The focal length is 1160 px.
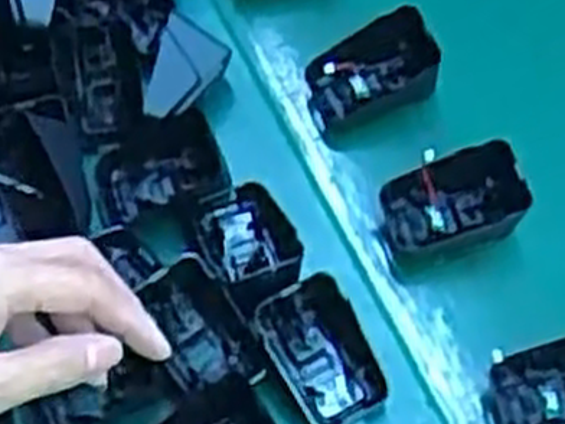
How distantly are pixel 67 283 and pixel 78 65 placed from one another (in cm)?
22.9

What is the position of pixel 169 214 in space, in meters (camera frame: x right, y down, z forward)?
(-0.060, 0.001, 0.610)

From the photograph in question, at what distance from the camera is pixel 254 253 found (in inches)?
24.13

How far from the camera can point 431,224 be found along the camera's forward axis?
2.016 ft

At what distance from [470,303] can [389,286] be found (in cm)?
4.2

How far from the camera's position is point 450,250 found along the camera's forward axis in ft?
2.05

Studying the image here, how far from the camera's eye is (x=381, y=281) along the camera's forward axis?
61.8 centimetres

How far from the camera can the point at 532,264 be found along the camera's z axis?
619 mm

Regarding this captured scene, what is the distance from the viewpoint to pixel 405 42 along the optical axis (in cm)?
64.7

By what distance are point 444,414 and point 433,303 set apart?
63 mm

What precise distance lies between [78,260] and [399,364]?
205 millimetres

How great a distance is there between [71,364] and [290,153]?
9.63 inches

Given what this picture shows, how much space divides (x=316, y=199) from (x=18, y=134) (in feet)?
0.54

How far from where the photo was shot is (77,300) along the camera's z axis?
0.43 m

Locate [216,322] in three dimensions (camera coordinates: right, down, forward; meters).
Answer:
(-0.032, 0.054, 0.571)

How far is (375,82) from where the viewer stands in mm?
657

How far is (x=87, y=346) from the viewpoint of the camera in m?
0.44

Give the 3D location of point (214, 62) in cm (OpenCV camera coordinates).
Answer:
(-3.8, -8.2, 64.3)
